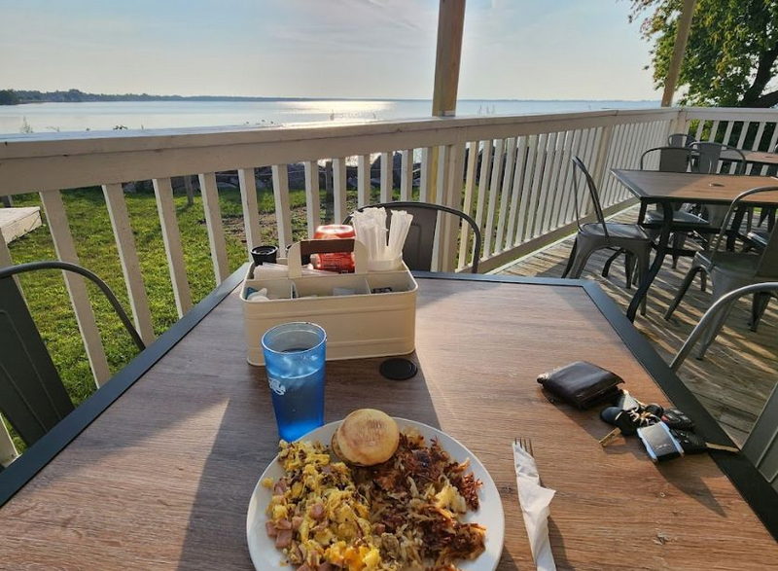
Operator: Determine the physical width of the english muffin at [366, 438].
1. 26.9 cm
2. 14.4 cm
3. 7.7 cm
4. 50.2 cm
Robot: 3
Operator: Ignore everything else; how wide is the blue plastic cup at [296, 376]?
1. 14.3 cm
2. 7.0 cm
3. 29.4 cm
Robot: 2
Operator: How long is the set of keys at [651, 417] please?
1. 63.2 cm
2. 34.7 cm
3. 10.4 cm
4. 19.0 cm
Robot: 4
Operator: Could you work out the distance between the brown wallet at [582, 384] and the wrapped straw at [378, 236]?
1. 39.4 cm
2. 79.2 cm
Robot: 1
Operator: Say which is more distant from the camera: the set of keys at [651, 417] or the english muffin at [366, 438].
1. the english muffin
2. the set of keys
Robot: 2
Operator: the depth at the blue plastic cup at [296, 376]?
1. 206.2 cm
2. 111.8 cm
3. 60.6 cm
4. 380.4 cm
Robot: 3
